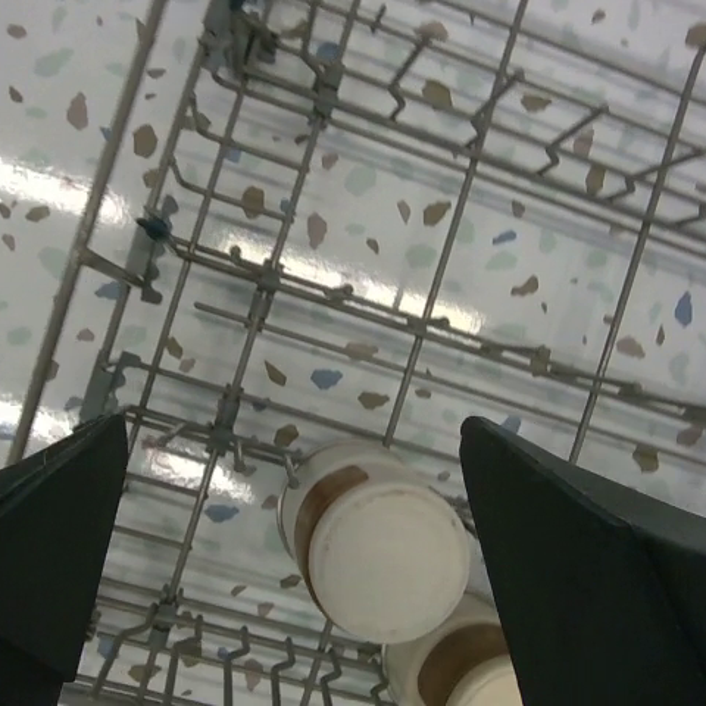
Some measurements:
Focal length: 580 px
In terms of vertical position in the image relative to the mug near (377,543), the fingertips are further up.
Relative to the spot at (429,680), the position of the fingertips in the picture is higher.
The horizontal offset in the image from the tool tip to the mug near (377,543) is 1.3 inches right.
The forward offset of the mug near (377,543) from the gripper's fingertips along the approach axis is 0.3 inches.
